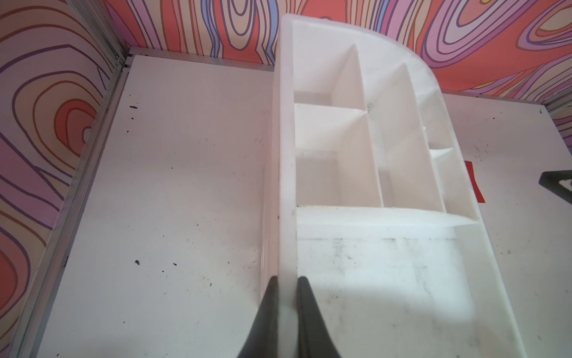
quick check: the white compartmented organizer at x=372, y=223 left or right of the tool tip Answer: right
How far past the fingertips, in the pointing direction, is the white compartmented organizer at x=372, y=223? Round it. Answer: ~6 centimeters
